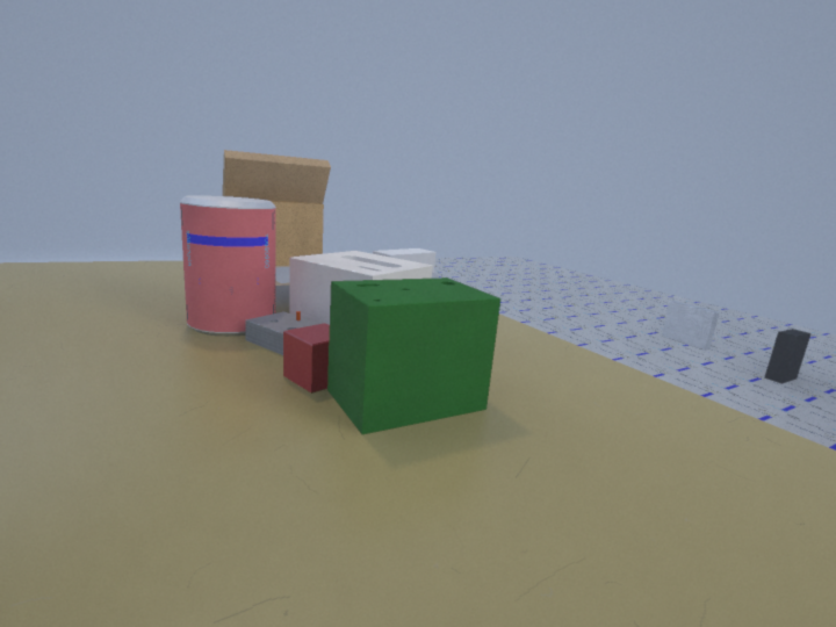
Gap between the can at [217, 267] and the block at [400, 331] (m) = 0.12
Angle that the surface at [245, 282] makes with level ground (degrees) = 90
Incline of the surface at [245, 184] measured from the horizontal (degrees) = 57
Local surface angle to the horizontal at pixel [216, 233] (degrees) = 90
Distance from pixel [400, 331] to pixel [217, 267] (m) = 0.20
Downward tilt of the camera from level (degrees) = 15
